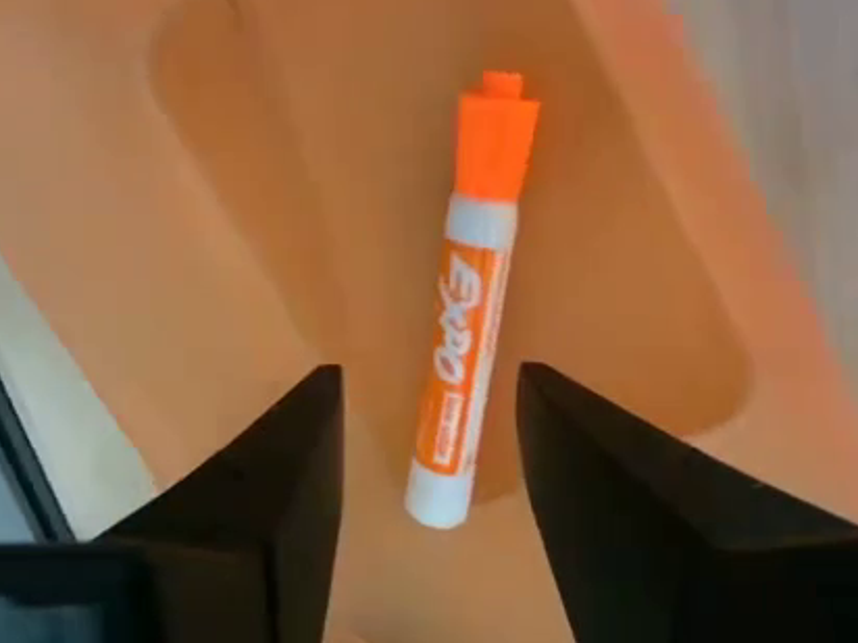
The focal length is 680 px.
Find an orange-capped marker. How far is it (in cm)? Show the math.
Location: (461, 306)
Edges: (438, 294), (501, 304)
Size in the image = √((501 - 438)² + (304 - 294)²) = 64 px
True size ≈ 1.6 cm
Depth = focal length · true size / size in the image = 680 · 1.6 / 64 = 17.0 cm
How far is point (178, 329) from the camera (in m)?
0.216
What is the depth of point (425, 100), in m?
0.172
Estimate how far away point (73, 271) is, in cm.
22.0
